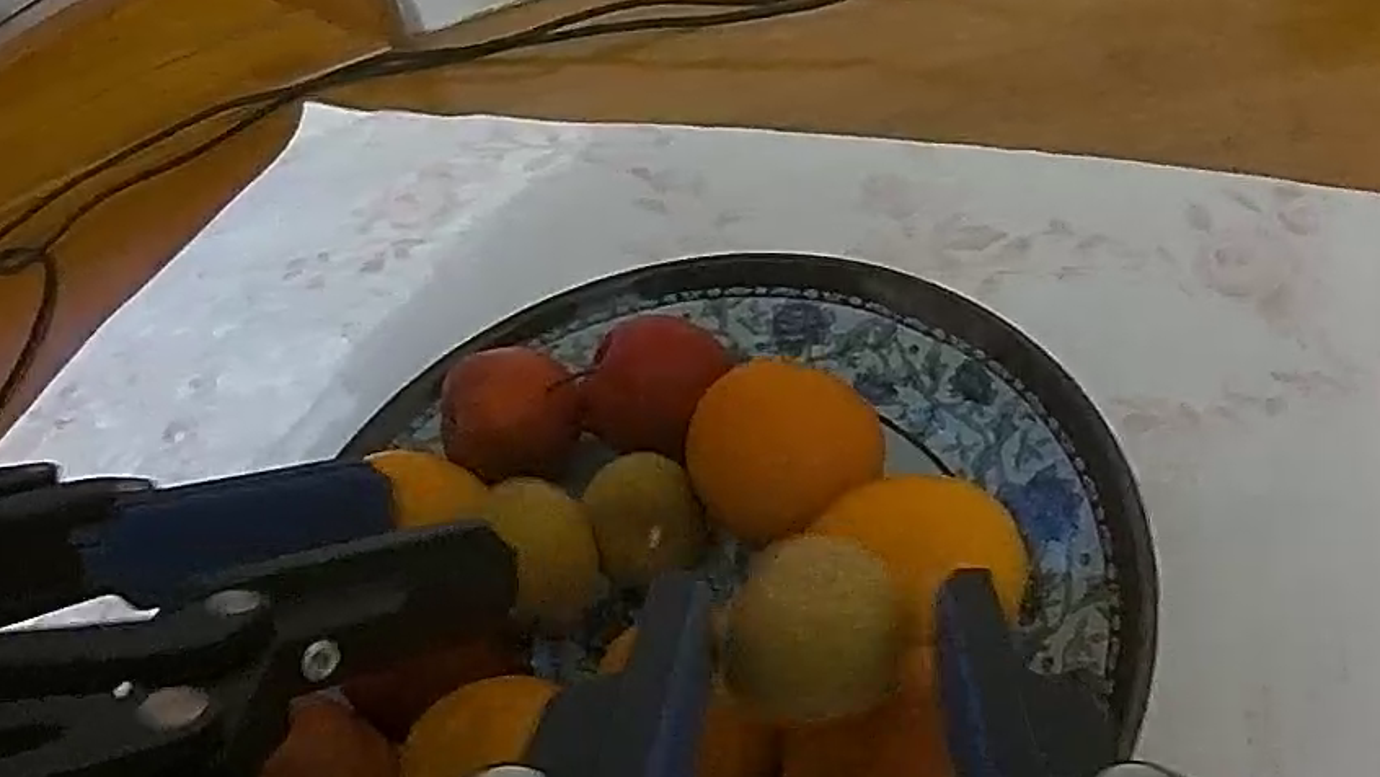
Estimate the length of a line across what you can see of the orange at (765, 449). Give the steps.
Physical span ≈ 3.3 cm
Opposite edges: (700, 495), (852, 388)
Span in pixels = √((852 - 700)² + (495 - 388)²) = 186 px
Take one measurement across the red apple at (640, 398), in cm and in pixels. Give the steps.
Physical span ≈ 2.9 cm
Opposite edges: (613, 445), (688, 320)
Span in pixels = √((688 - 613)² + (445 - 320)²) = 146 px
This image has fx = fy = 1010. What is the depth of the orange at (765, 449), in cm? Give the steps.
Distance from the camera = focal length × physical span / span in pixels = 1010 × 3.3 / 186 = 17.9 cm
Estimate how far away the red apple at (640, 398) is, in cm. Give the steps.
Distance from the camera = focal length × physical span / span in pixels = 1010 × 2.9 / 146 = 20.1 cm
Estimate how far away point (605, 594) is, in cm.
17.5
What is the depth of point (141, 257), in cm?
36.3
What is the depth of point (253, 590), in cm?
10.8
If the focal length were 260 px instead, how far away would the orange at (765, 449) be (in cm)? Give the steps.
Distance from the camera = focal length × physical span / span in pixels = 260 × 3.3 / 186 = 4.6 cm
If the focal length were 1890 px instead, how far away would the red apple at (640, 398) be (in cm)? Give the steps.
Distance from the camera = focal length × physical span / span in pixels = 1890 × 2.9 / 146 = 37.5 cm
